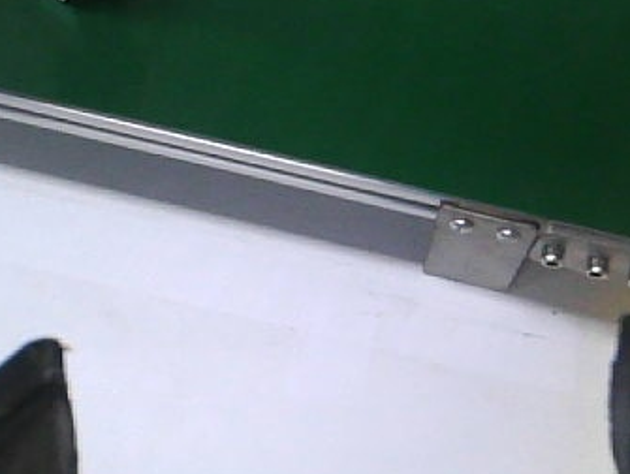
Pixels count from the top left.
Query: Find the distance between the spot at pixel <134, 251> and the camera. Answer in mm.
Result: 374 mm
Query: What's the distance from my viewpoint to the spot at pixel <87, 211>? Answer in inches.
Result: 15.0 in
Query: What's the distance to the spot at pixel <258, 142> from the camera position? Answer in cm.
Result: 31.1 cm
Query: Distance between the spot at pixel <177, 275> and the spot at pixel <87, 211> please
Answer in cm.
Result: 4.7 cm
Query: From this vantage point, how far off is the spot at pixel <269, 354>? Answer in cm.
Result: 35.9 cm
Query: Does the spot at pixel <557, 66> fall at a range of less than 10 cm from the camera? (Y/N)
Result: N
